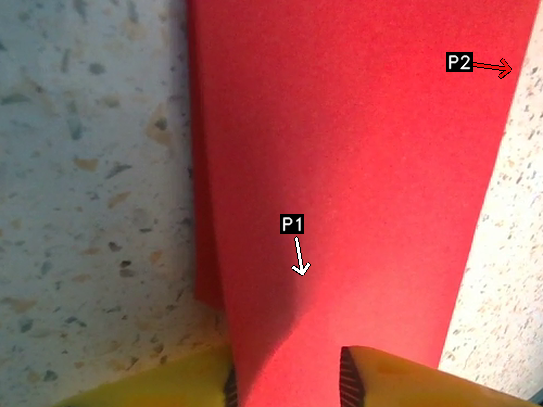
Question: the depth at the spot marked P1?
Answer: About 3.7 inches.

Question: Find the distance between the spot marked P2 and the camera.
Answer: About 4.3 inches.

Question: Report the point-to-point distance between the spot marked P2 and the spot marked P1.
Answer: About 3.0 inches.

